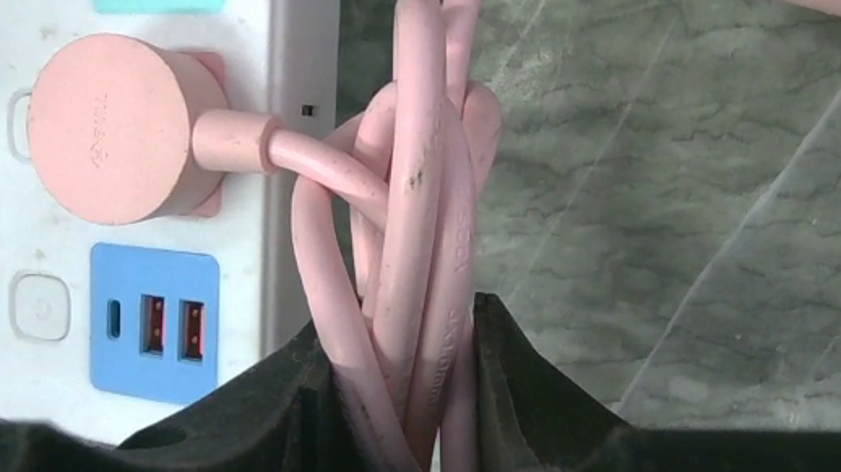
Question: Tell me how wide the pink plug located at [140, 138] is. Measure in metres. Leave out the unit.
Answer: 0.031

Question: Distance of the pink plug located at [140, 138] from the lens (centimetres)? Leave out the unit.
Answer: 13.1

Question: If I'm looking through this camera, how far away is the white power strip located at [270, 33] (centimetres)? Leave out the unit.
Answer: 14.0

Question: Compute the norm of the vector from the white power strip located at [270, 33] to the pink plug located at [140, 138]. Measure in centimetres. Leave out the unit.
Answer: 3.2

